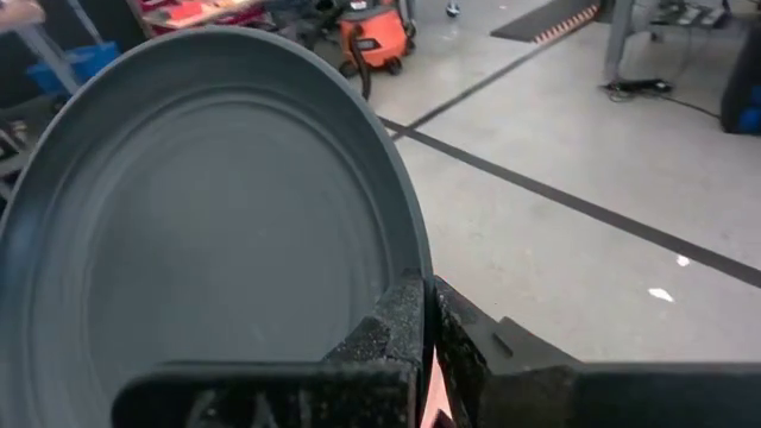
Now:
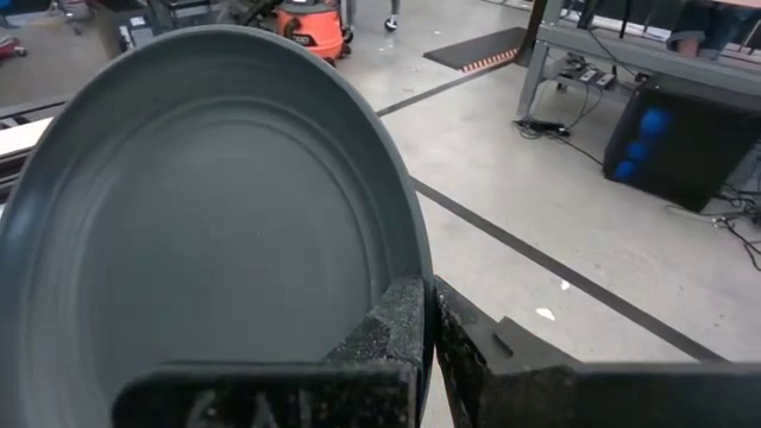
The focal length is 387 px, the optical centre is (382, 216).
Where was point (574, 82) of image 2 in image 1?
[672, 28]
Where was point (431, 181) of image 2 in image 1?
[509, 164]
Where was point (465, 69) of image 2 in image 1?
[538, 40]
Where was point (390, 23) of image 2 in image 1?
[451, 8]
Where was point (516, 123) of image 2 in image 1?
[603, 87]
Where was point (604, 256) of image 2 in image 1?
[732, 223]
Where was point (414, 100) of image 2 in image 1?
[485, 83]
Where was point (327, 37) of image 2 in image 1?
[390, 37]
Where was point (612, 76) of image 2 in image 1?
[724, 11]
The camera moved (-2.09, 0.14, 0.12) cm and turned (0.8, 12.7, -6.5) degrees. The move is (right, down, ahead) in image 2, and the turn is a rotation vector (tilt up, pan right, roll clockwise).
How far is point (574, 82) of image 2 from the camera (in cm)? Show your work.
Match in image 1: (672, 28)
Lens distortion: small
Corrected for the turn = (672, 28) rotated by (-0.8, -12.7, 6.5) degrees = (570, 83)
Parallax in x = 570 − 574 = -4 px, too small to triangulate
Estimated depth ≈ 213.4 cm
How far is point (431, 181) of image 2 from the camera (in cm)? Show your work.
Match in image 1: (509, 164)
Lens distortion: small
Corrected for the turn = (509, 164) rotated by (-0.8, -12.7, 6.5) degrees = (424, 181)
Parallax in x = 424 − 431 = -7 px, too small to triangulate
Estimated depth ≈ 183.1 cm
